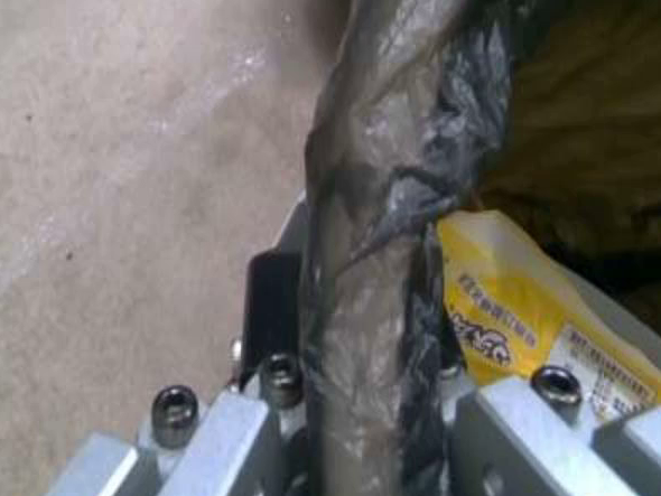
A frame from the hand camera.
The spot at (98, 103) to the spot at (83, 188), how far? I need it in centimeters. Roughly is fine. Say it as you would aloud.
Answer: Eleven centimetres.
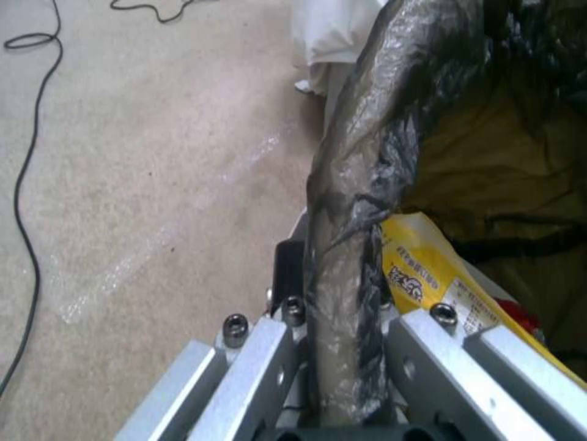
The spot at (35, 59) to the spot at (213, 197), how far? I need it in centimeters. Roughly is fine. Say it as you would aloud.
Answer: Seventy centimetres.
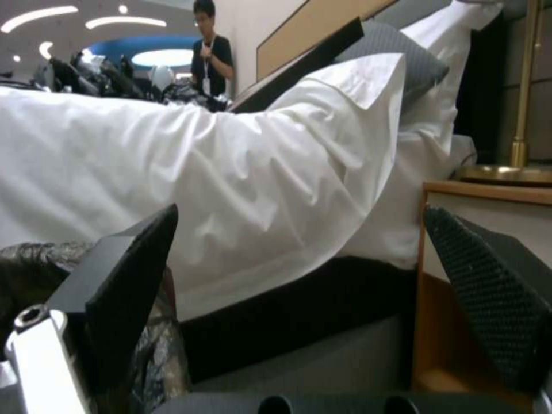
The spot at (121, 288) to the spot at (426, 330), how far? I need it in centimeters. Roughly is fine. Say it as you would aloud.
Answer: Seventy-six centimetres.
